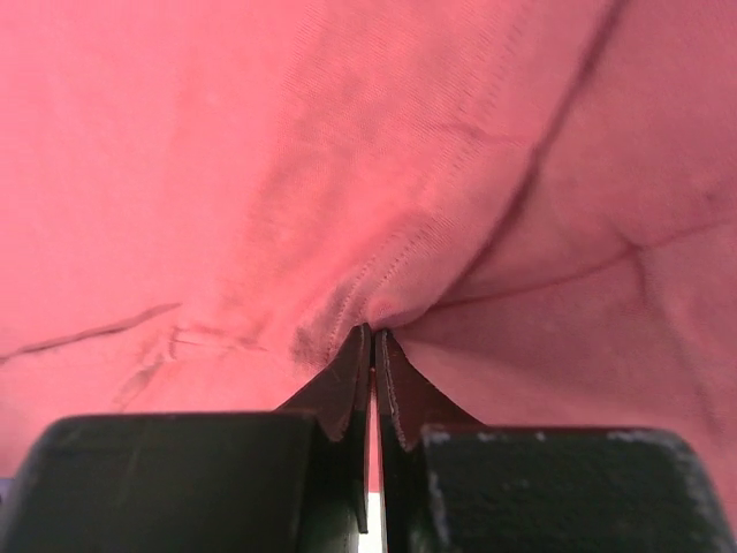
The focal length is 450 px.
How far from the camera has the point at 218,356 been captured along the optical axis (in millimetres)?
210

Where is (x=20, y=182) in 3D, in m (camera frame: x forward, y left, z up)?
(0.217, 0.173, 0.049)

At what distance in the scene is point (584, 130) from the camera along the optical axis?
105mm

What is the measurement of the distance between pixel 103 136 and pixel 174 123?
42mm

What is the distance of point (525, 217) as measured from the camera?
119mm

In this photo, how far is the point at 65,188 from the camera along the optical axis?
20.3 cm

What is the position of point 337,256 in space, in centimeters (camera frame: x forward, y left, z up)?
(15.1, 1.3, 0.9)

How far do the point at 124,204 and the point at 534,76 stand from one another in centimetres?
16.8

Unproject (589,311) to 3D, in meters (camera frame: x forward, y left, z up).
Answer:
(0.131, -0.061, -0.008)

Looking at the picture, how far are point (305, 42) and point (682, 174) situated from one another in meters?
0.10

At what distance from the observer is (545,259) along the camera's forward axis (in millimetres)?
126

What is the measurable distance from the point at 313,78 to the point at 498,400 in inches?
4.63

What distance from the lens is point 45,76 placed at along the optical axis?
0.582 feet

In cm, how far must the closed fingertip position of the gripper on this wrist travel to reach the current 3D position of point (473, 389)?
4.0

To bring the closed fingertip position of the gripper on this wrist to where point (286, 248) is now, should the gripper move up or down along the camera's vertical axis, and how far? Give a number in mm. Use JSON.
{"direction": "up", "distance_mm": 30}

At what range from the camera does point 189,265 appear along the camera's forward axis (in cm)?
18.8

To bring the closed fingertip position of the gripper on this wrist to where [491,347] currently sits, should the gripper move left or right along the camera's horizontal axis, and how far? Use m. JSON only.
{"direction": "right", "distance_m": 0.039}

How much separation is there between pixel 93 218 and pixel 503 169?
7.25 inches

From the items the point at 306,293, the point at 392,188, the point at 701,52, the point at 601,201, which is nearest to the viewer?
the point at 701,52

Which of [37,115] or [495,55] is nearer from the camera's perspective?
[495,55]

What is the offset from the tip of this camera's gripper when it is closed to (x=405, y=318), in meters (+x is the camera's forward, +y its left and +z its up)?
(-0.001, -0.011, 0.007)

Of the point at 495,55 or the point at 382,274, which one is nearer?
the point at 495,55

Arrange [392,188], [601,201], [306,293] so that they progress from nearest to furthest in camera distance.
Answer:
[601,201]
[392,188]
[306,293]

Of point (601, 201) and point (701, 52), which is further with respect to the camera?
point (601, 201)

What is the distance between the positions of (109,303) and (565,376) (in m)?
0.21

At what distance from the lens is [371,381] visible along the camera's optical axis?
0.10 metres

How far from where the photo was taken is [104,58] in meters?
0.16
